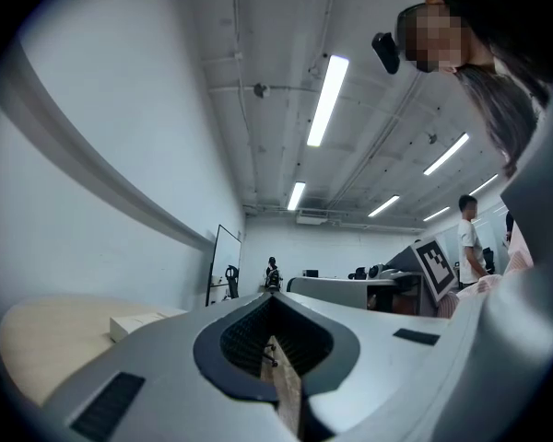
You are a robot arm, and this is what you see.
[request] is the surface at 368,263 closer than 9 m to the camera
Options: Yes | No
[reply] Yes
[request] Give the depth of the surface at 211,248 relative to the camera.
Options: 19.19 m | 9.55 m | 4.75 m | 2.37 m
[reply] 2.37 m
[request] If you stretched a string from the surface at 331,218 straight to the surface at 361,211, how long would it be?
Options: 2.56 m | 1.33 m
[reply] 1.33 m
[request] Say whether the surface at 331,218 is located less than 9 m from the camera that shot this.
Options: Yes | No
[reply] Yes
